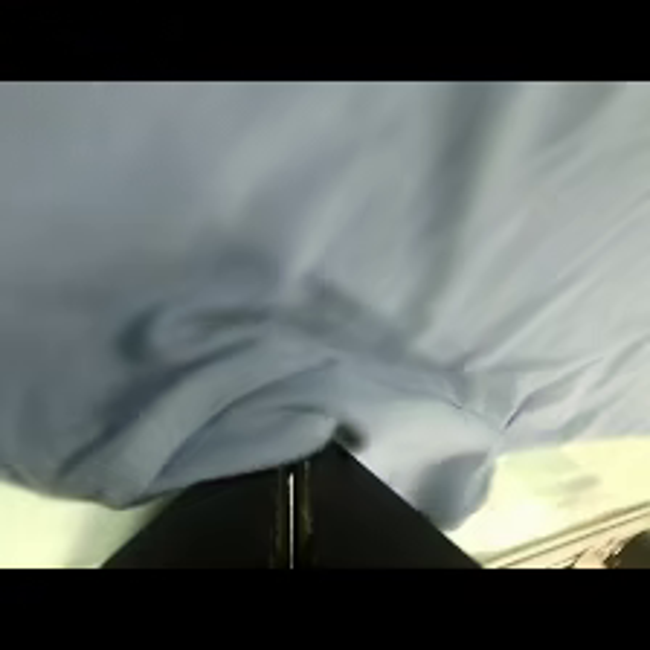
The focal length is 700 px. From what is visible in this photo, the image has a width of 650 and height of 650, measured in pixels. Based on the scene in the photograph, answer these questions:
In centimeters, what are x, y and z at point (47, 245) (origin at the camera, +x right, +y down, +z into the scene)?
(-4.8, -1.7, 13.0)

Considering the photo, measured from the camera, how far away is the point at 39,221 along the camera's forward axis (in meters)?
0.126

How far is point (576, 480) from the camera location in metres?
0.431

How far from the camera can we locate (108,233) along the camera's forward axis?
0.136m

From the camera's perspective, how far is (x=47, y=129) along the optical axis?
0.116 m

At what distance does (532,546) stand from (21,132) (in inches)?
18.05

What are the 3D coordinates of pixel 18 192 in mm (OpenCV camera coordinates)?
(-49, -25, 120)

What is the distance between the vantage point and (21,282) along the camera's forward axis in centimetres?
13.2

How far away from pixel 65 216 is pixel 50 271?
1.2 centimetres

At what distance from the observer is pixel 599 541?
580mm

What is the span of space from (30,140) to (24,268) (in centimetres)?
2.6

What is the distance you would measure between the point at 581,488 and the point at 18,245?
41.5cm

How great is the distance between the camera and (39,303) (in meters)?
0.138

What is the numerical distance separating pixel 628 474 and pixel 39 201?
47.9 cm

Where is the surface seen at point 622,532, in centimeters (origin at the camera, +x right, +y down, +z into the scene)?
(27.7, 17.1, 60.5)

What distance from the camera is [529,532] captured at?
453 millimetres

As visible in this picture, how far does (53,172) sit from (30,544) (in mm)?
108

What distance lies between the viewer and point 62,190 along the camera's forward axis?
0.125 metres
